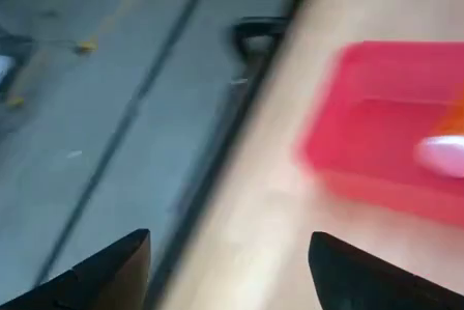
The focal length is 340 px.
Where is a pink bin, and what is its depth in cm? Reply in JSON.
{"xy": [364, 165], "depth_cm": 31.3}
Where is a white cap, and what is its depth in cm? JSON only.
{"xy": [460, 157], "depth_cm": 25.5}
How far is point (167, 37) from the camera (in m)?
1.966
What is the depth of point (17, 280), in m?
1.774
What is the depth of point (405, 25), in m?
0.352
